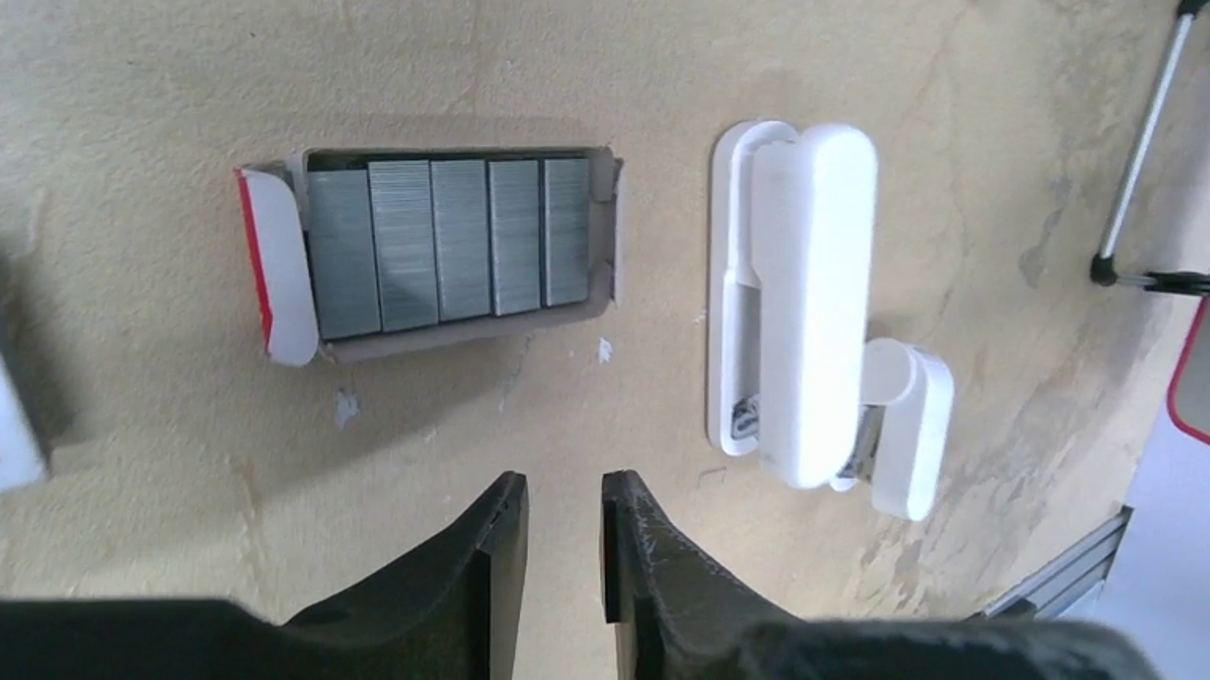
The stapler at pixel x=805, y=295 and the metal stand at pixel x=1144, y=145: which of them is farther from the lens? Of the stapler at pixel x=805, y=295 and the metal stand at pixel x=1144, y=145, the more remote from the camera is the metal stand.
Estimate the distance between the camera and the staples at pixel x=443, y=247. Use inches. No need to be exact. Judging by eye, the staples at pixel x=443, y=247 are 6 inches from the camera.
